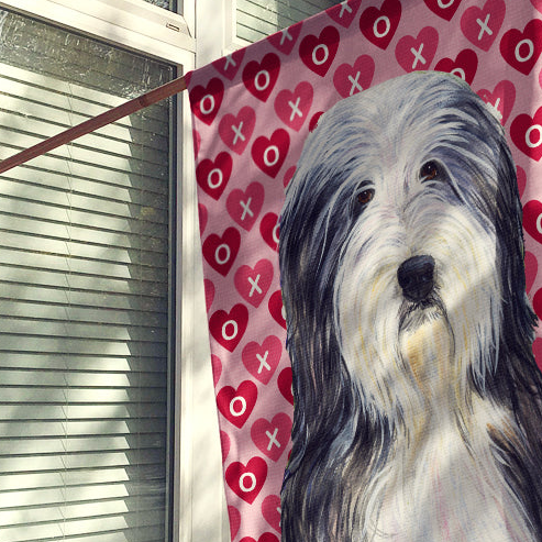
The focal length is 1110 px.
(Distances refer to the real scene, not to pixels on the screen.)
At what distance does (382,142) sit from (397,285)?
0.34m

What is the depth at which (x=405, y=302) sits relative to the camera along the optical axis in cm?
247

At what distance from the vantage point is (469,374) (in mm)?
2396

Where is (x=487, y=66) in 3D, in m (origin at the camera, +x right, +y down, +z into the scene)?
(0.48, -0.45, 2.41)

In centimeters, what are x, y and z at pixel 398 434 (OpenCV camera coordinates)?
(28, 37, 245)

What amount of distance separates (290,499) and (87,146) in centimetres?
144

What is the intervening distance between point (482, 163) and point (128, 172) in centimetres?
154

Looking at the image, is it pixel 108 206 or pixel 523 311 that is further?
pixel 108 206

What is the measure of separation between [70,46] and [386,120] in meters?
1.32

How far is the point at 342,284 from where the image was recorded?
257 centimetres

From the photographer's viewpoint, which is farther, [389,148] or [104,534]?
[104,534]

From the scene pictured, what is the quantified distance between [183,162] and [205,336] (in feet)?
1.96

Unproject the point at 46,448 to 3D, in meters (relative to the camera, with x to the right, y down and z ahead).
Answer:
(-0.65, 0.51, 3.28)

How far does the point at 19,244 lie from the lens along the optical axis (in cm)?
327

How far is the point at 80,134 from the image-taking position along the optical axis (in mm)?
2855

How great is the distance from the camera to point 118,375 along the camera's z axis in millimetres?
3534

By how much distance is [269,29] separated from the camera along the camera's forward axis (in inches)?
168

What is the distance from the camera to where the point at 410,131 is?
2.53 metres

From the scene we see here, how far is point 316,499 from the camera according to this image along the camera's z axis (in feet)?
8.41

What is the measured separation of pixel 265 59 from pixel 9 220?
0.99m
